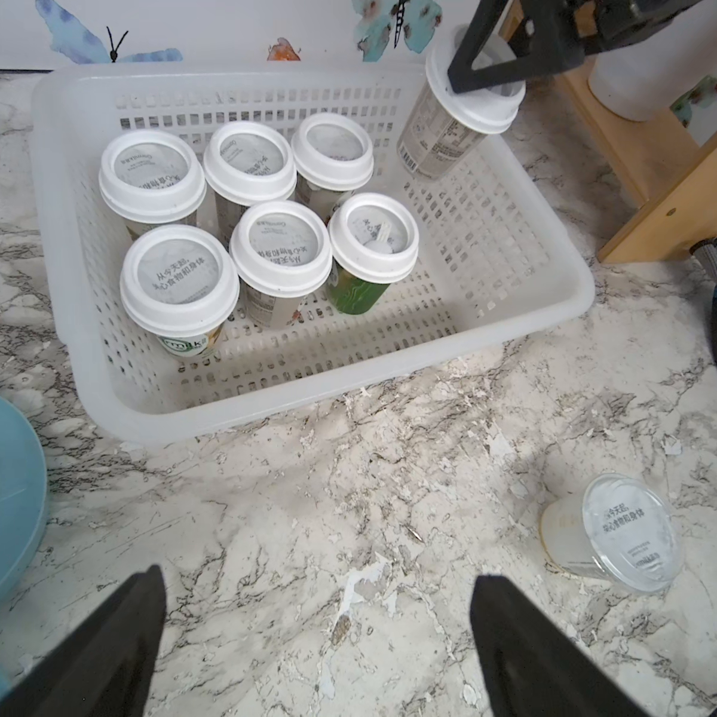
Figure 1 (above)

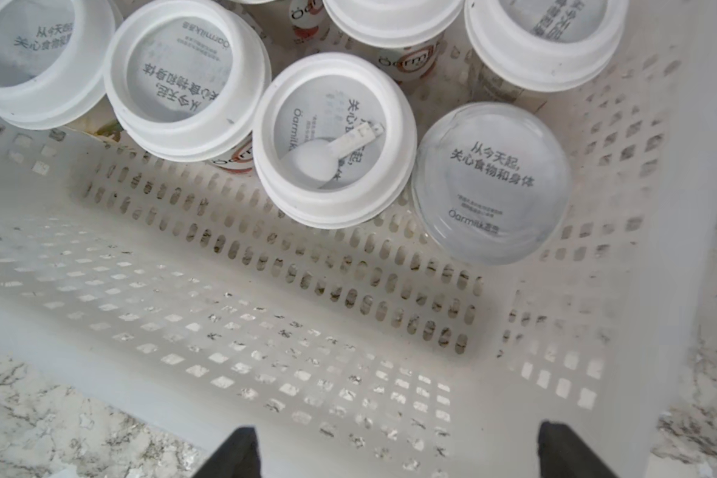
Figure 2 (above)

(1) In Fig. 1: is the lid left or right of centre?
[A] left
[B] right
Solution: [A]
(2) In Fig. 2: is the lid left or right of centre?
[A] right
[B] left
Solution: [A]
